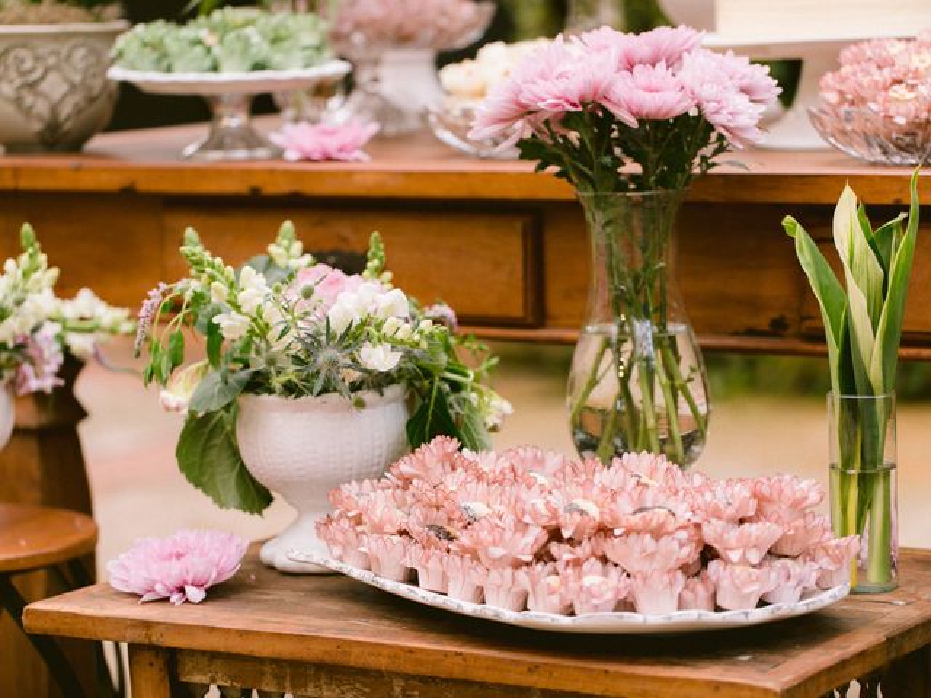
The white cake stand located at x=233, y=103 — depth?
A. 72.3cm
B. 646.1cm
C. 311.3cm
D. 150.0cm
C. 311.3cm
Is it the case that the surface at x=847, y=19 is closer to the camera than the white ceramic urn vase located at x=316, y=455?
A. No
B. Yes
A. No
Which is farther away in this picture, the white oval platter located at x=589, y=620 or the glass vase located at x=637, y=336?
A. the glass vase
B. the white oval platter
A. the glass vase
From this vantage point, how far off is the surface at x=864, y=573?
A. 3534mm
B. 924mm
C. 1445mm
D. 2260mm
D. 2260mm
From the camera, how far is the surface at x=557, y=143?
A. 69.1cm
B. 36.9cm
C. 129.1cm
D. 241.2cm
D. 241.2cm
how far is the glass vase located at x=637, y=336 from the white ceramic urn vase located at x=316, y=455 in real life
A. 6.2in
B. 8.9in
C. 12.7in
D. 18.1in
C. 12.7in
